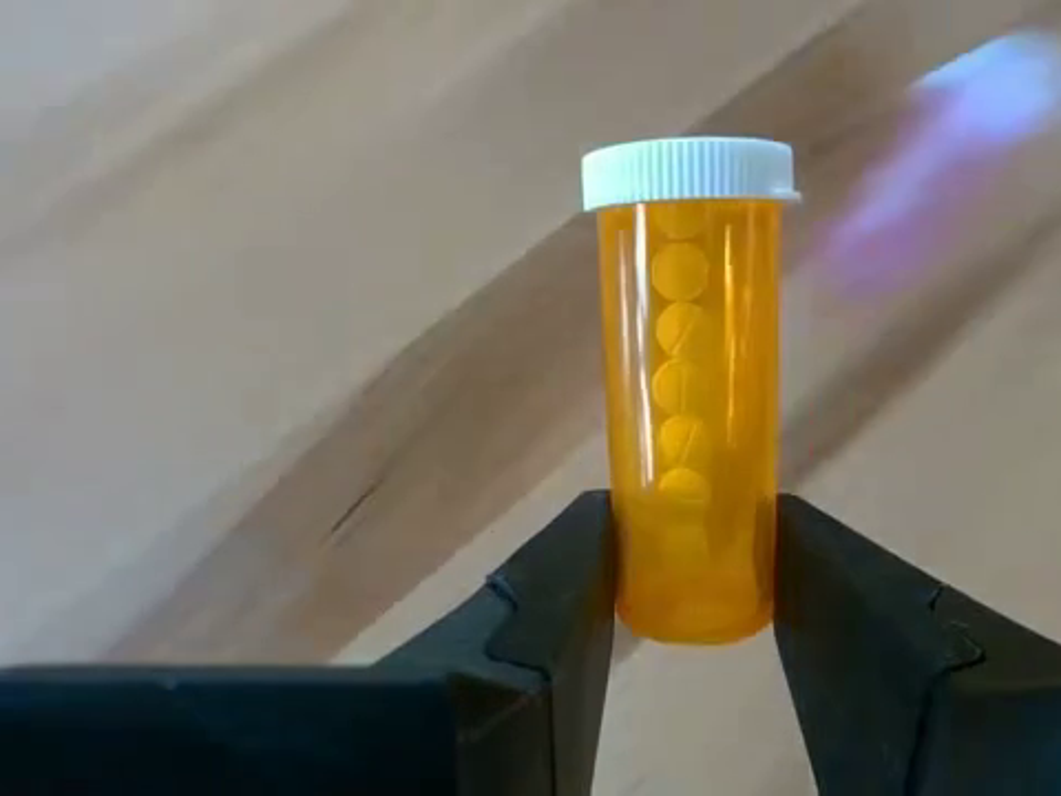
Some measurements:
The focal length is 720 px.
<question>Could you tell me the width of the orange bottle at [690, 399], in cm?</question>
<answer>approx. 2.3 cm</answer>
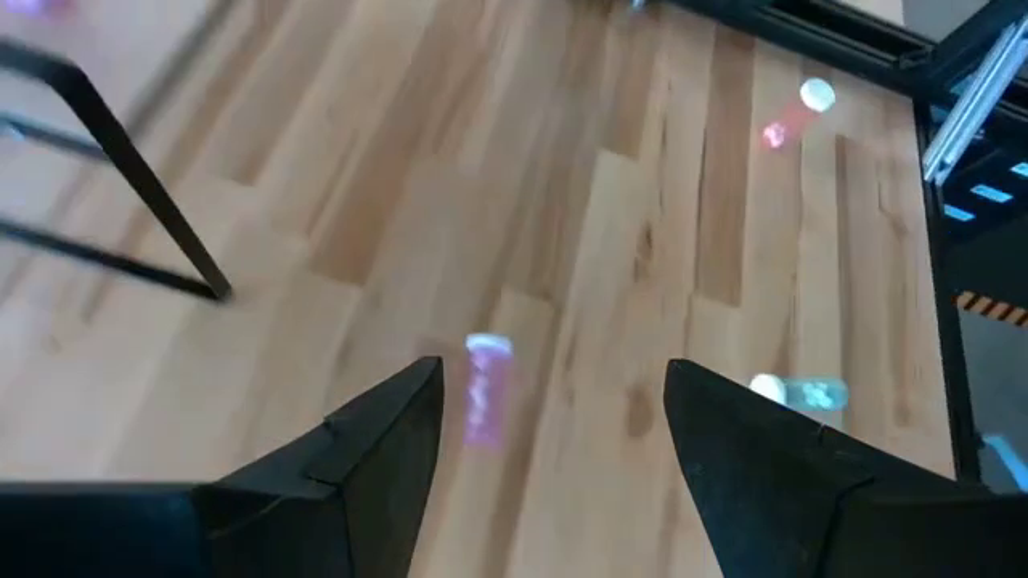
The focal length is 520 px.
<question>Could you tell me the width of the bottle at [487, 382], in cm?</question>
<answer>approx. 2.6 cm</answer>
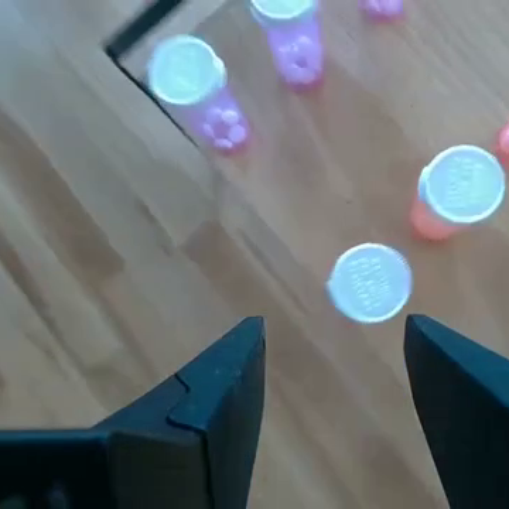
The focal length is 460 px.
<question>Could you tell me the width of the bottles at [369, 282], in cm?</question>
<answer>approx. 2.8 cm</answer>
